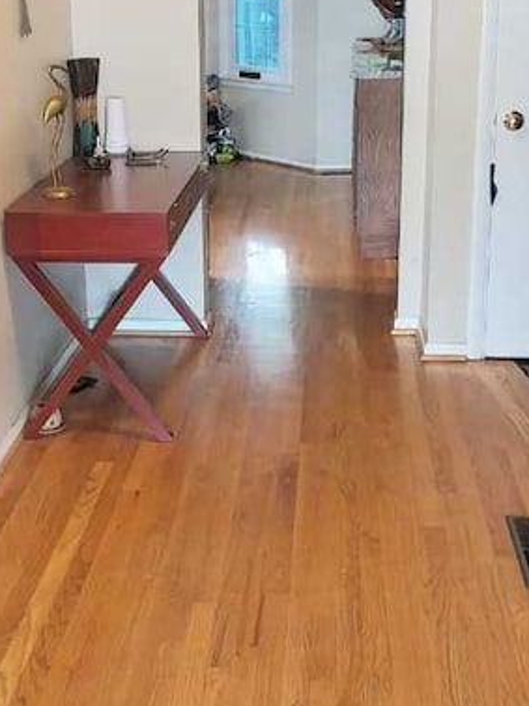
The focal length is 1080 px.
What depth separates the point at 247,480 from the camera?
324 centimetres

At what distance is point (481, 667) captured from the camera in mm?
2387

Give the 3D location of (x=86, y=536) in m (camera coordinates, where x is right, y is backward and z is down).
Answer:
(-0.48, -2.93, 0.49)

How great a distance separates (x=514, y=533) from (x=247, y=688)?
95 centimetres

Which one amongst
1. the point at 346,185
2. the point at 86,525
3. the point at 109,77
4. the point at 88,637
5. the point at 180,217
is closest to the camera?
the point at 88,637

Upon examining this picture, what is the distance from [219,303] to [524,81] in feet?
5.64

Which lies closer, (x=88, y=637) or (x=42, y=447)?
(x=88, y=637)

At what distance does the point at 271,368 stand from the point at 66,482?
112cm

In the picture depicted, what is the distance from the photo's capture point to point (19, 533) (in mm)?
2959

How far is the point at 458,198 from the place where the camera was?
4009mm

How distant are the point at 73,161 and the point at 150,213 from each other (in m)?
0.87

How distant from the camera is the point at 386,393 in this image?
3.88 m

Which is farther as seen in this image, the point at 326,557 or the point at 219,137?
the point at 219,137

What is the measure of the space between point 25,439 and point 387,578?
1.35m

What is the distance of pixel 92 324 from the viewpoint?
14.7 ft

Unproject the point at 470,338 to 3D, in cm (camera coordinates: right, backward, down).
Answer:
(77, -414, -6)

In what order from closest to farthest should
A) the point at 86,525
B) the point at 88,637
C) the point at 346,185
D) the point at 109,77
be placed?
the point at 88,637, the point at 86,525, the point at 109,77, the point at 346,185

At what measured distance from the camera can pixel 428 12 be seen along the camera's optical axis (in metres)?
3.97

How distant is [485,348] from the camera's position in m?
4.16

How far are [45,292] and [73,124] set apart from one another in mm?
902

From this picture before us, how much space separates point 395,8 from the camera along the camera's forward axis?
5550mm

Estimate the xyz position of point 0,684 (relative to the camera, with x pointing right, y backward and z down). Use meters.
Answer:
(-0.56, -2.34, 0.70)

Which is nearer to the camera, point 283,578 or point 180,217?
point 283,578
